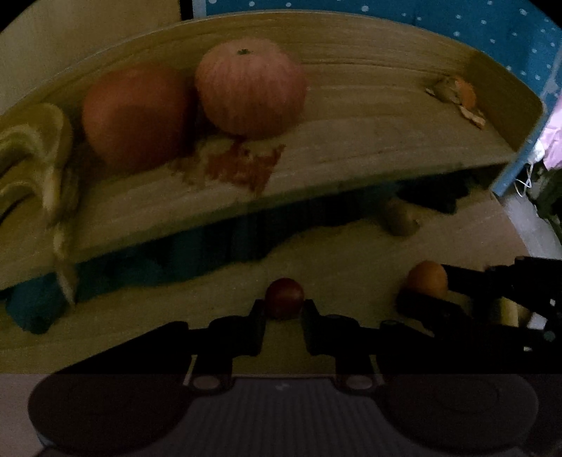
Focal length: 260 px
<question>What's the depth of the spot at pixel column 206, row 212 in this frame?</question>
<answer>131 millimetres.</answer>
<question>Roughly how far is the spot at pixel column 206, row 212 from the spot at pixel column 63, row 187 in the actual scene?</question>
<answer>87 millimetres.</answer>
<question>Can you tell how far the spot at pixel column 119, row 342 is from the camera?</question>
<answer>153 millimetres.</answer>
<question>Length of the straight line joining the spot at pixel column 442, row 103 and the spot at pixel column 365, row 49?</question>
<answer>99 millimetres.</answer>
